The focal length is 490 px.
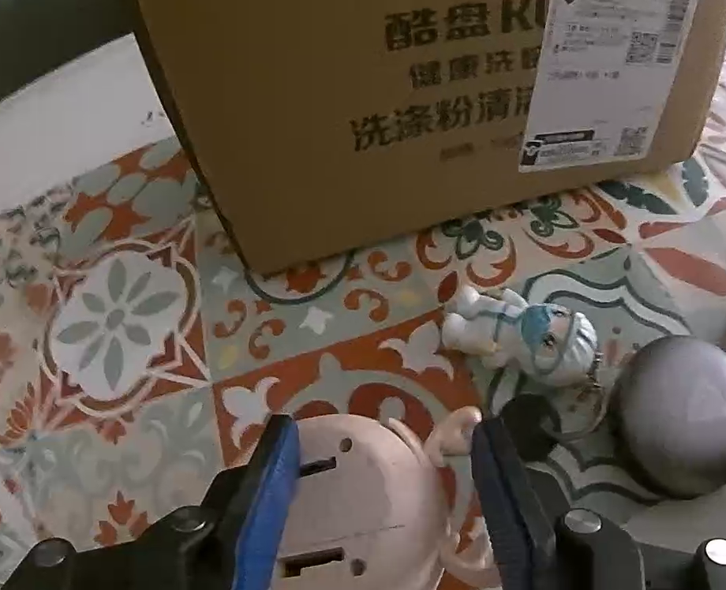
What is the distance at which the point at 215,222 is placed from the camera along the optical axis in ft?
0.77

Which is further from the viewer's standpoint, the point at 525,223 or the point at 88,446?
the point at 525,223

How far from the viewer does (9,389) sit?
19.4 cm

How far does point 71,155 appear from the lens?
0.31m

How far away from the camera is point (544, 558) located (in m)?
0.07

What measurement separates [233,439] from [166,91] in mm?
120

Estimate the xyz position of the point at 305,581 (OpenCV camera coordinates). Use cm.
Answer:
(-1.4, 6.7, 10.0)

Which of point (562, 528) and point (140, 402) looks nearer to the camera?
point (562, 528)

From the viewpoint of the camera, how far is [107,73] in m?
0.40

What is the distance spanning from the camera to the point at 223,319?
0.20m

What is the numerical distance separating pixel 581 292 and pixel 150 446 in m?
0.18

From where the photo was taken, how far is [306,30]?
121mm

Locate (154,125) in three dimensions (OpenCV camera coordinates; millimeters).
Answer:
(-151, -122, 311)

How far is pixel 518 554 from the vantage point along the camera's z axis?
73 mm

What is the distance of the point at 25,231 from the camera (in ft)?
0.88

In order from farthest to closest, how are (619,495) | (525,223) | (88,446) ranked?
1. (525,223)
2. (88,446)
3. (619,495)

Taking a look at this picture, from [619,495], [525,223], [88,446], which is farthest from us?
[525,223]

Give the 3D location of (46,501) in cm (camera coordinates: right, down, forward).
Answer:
(-13.4, 8.5, 15.8)

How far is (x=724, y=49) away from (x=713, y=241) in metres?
0.09

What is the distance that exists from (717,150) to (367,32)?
0.23 metres

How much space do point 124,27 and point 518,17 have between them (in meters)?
0.56

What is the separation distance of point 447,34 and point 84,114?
14.17 inches
